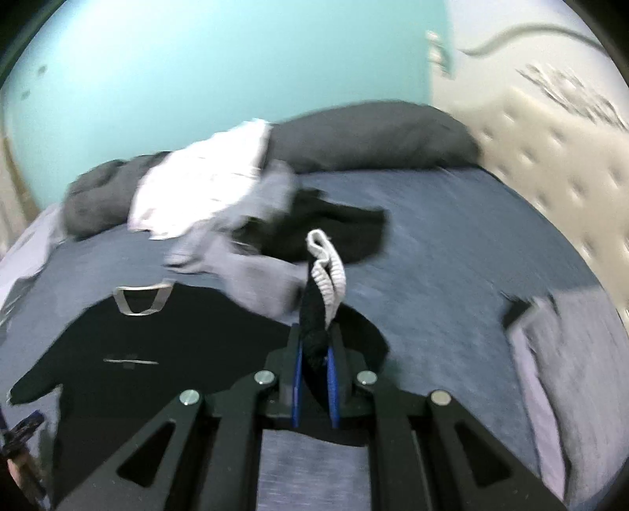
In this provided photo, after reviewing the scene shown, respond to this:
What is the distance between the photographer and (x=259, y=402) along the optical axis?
0.232ft

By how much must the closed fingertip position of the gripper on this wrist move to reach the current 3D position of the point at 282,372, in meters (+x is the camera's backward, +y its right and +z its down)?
(0.044, -0.013, 0.002)

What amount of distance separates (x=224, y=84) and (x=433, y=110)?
0.844m

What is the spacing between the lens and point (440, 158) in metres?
0.623

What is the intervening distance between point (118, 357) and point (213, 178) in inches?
21.67

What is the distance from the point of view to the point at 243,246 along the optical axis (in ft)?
1.343

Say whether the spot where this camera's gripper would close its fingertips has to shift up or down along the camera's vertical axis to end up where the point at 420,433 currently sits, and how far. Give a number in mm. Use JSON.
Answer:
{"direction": "down", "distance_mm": 20}

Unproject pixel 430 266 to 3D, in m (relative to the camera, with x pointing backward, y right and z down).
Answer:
(-0.386, 0.204, -0.004)

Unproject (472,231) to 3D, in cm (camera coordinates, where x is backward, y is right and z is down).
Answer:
(-42.8, 33.7, -7.9)

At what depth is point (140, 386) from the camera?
0.863ft

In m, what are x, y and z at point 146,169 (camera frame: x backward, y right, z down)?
(-0.676, -0.616, -0.368)

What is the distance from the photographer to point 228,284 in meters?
0.379

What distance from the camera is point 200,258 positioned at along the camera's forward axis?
462mm

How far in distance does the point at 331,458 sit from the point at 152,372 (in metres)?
0.278

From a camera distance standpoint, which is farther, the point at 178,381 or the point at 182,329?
the point at 182,329

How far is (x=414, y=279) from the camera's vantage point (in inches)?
14.72

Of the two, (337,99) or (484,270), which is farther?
(337,99)

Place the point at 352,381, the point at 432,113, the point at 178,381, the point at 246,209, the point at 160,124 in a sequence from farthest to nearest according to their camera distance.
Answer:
the point at 160,124 > the point at 432,113 > the point at 246,209 > the point at 178,381 > the point at 352,381

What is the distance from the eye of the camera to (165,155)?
2.467 ft

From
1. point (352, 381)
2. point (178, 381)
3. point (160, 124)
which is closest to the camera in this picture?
point (352, 381)

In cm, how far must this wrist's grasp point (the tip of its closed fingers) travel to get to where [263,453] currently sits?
20.8

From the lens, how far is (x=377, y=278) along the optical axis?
0.388 metres

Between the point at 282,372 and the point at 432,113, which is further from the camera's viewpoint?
the point at 432,113

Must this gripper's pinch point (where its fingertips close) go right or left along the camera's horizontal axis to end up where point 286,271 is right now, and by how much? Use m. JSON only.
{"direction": "left", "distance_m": 0.036}

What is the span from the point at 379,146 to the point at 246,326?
0.609 meters

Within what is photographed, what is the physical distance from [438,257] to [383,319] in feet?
0.564
